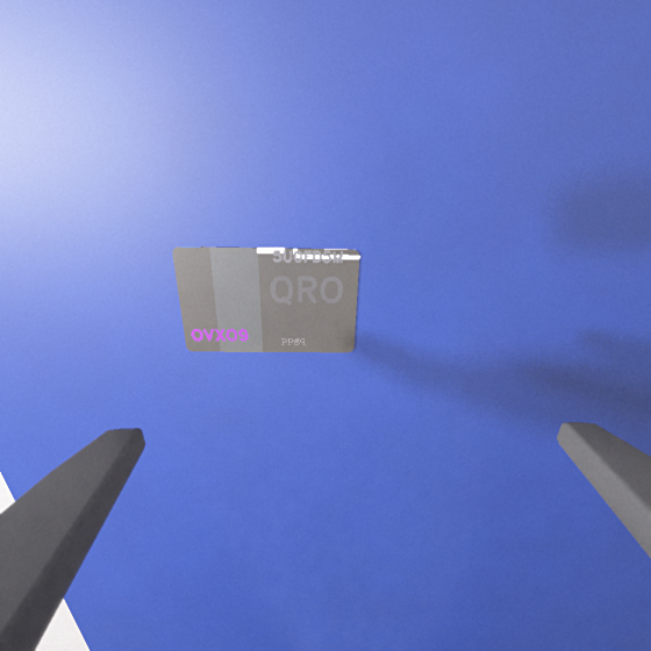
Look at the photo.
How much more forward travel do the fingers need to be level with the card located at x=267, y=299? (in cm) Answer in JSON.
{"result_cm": 10}
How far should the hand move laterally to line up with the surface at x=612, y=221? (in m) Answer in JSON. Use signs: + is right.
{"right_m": 0.13}
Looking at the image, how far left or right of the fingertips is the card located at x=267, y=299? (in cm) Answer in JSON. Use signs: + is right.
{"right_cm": -3}
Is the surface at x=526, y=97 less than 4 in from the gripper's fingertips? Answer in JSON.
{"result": false}
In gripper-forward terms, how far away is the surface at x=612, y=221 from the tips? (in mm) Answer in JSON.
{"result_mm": 99}
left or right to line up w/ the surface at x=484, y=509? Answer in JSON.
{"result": "right"}
